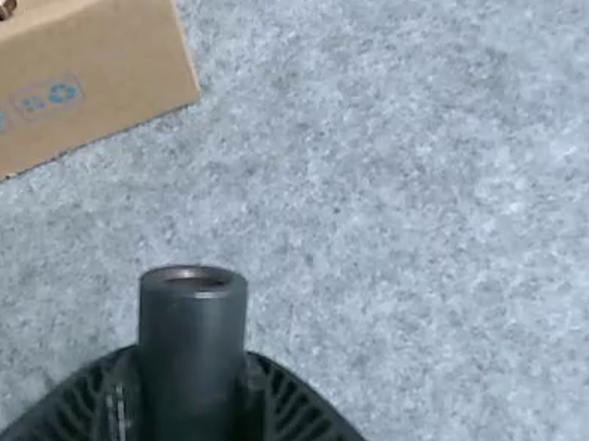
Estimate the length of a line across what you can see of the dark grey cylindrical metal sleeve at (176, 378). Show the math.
Physical size: about 1.8 cm
Opposite edges: (140, 377), (243, 380)
Apparent size = sqrt((243 - 140)^2 + (380 - 377)^2) = 103 px
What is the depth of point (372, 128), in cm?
19.3
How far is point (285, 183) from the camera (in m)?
0.19
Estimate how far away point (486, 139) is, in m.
0.18
